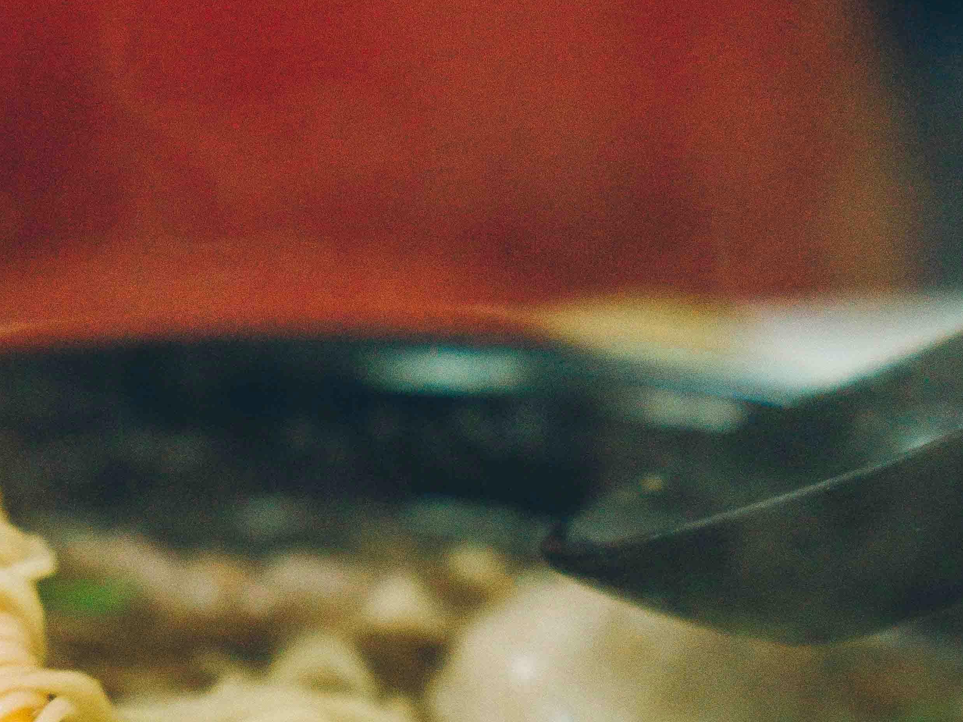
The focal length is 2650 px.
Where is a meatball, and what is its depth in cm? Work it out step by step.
Location: (609, 697)
Edges: (426, 702), (834, 693)
Size in the image = sqrt((834 - 426)**2 + (702 - 693)**2) = 408 px
Real size ~ 4.5 cm
Depth = focal length * real size / size in the image = 2650 * 4.5 / 408 = 29.2 cm
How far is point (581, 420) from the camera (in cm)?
32.7
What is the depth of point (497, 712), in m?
0.292
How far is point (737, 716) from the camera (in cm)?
30.1
